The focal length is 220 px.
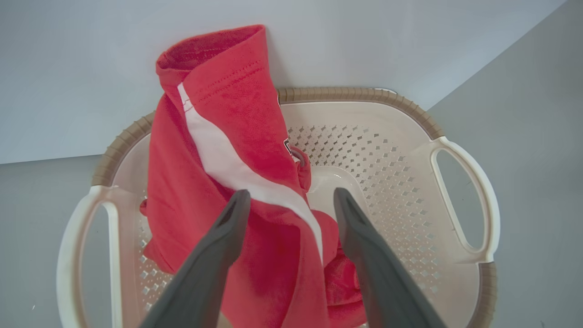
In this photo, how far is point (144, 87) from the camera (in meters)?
0.16

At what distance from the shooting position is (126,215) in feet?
0.59

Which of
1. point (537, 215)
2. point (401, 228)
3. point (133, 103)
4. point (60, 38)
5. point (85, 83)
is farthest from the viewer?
point (537, 215)

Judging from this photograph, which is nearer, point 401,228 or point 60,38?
point 60,38

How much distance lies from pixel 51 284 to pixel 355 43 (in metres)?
0.41

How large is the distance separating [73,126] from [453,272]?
352 millimetres

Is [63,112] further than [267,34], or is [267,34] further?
[63,112]

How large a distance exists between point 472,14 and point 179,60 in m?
0.20

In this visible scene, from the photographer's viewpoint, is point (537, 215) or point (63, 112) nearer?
point (63, 112)

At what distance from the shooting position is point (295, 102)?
0.674 ft

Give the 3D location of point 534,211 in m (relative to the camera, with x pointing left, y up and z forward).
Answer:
(-0.449, -0.097, 0.390)

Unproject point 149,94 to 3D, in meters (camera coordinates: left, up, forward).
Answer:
(0.111, 0.050, 0.168)

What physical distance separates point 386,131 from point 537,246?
40.8cm

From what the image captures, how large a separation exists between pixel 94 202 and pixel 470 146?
1.723ft

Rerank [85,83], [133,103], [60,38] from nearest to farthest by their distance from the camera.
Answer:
1. [60,38]
2. [85,83]
3. [133,103]

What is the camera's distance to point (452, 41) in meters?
0.17

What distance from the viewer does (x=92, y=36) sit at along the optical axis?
11.3 cm

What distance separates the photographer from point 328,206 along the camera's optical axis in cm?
30.7

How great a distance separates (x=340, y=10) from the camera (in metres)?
0.13

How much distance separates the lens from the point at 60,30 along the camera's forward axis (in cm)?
10.5

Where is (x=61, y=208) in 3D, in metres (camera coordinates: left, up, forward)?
(0.290, -0.062, 0.262)

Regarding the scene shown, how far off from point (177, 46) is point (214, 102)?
0.04 m

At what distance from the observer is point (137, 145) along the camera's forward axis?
0.586ft
